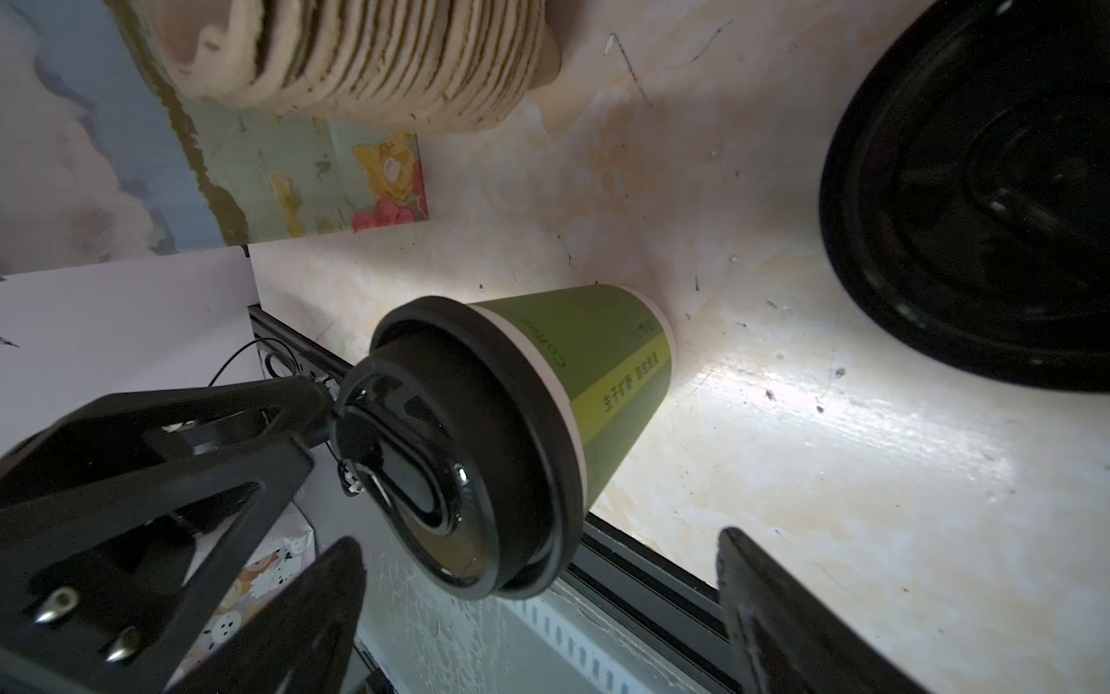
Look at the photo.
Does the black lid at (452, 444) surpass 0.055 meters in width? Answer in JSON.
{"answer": true}

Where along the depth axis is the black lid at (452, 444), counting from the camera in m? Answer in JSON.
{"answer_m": 0.097}

